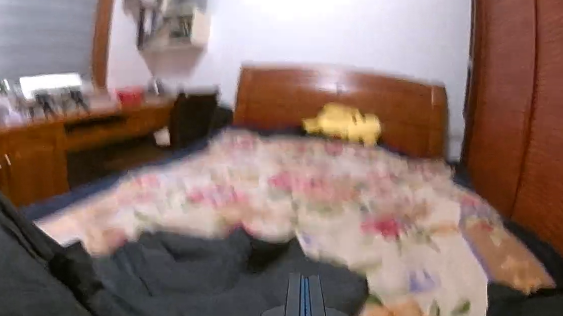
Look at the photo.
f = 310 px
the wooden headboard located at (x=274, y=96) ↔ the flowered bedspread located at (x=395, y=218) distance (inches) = 60
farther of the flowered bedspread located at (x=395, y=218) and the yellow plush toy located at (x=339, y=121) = yellow plush toy
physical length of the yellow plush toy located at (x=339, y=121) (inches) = 16
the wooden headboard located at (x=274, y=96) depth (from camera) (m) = 2.10
